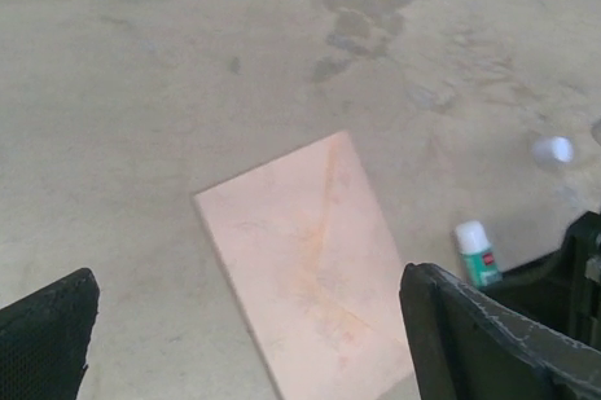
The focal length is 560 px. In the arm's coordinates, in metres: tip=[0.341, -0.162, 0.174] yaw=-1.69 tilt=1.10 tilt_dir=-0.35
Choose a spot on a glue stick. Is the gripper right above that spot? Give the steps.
Glue stick: at (476, 249)
Spot straight below the gripper: (139, 284)
Offset right in the picture ≈ 0.213 m
Offset up in the picture ≈ 0.027 m
Picture right, in the arm's axes = (cos(yaw), sin(yaw)) = (cos(-1.69), sin(-1.69)) = (-0.119, -0.993)
Picture up, in the arm's axes = (-sin(yaw), cos(yaw)) = (0.993, -0.119)
Move = offset right × picture right + offset up × picture up = 0.213 × (-0.119, -0.993) + 0.027 × (0.993, -0.119) = (0.001, -0.215) m
Goal = tip + move = (0.341, -0.162) + (0.001, -0.215) = (0.342, -0.377) m
Length of the move = √(0.001² + (-0.215)²) = 0.215 m
Lined up (within 0.02 m)? 0.215 ≥ 0.02, so no
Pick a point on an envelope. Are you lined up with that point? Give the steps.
Envelope: at (293, 216)
Spot straight below the gripper: (139, 284)
Offset right in the picture ≈ 0.089 m
Offset up in the picture ≈ 0.042 m
Picture right, in the arm's axes = (cos(yaw), sin(yaw)) = (cos(-1.69), sin(-1.69)) = (-0.119, -0.993)
Picture up, in the arm's axes = (-sin(yaw), cos(yaw)) = (0.993, -0.119)
Move = offset right × picture right + offset up × picture up = 0.089 × (-0.119, -0.993) + 0.042 × (0.993, -0.119) = (0.031, -0.093) m
Goal = tip + move = (0.341, -0.162) + (0.031, -0.093) = (0.372, -0.255) m
Length of the move = √(0.031² + (-0.093)²) = 0.098 m
Lined up (within 0.02 m)? 0.098 ≥ 0.02, so no
